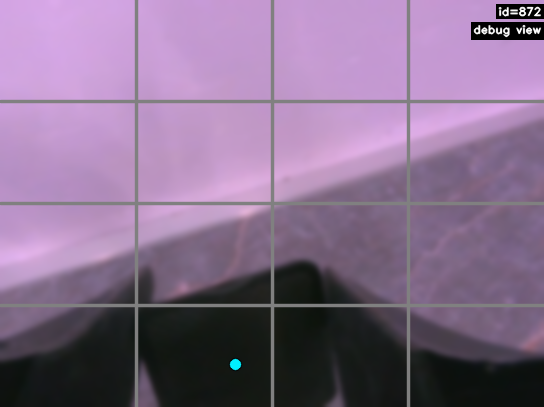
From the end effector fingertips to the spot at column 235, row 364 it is 3.5 cm.
